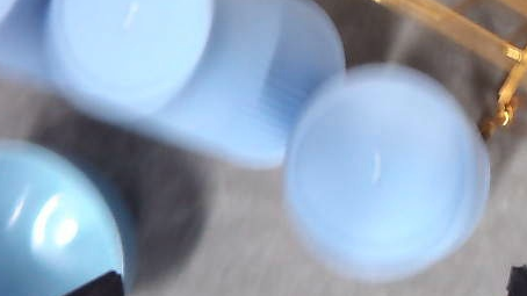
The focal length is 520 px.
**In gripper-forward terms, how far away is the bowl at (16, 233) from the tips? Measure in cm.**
Approximately 16.9 centimetres.

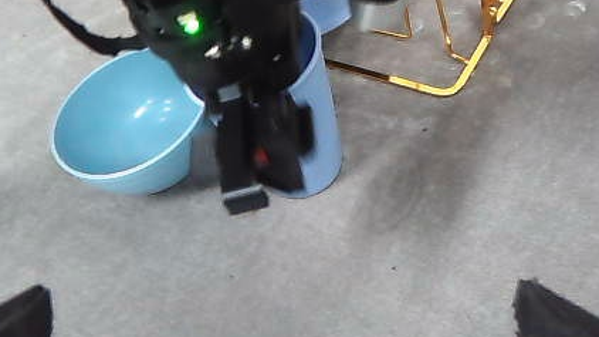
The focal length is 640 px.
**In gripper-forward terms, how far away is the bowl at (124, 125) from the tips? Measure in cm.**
Approximately 35.9 centimetres.

